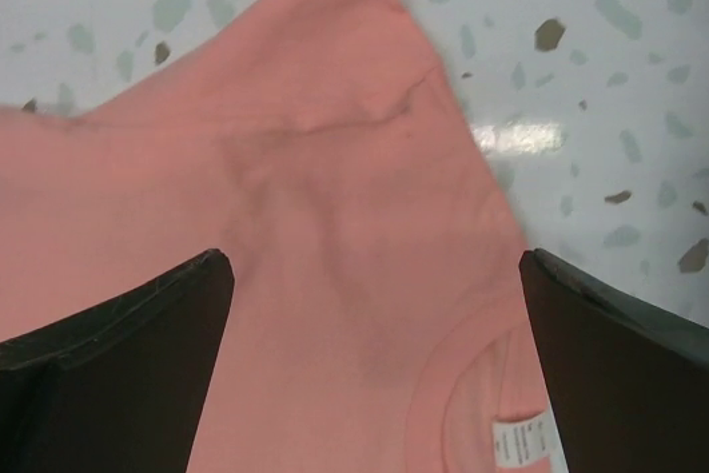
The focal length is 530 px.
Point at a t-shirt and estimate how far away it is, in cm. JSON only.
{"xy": [305, 146], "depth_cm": 28.8}
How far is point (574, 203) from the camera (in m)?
0.286
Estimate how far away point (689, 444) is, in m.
0.070
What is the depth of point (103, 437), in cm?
8.1
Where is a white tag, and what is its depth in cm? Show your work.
Location: (524, 442)
Opposite edges: (520, 421), (531, 464)
Size in pixels = √((531 - 520)² + (464 - 421)²) = 44 px
Real size ≈ 2.5 cm
Depth = focal length × real size / size in pixels = 530 × 2.5 / 44 = 30.1 cm
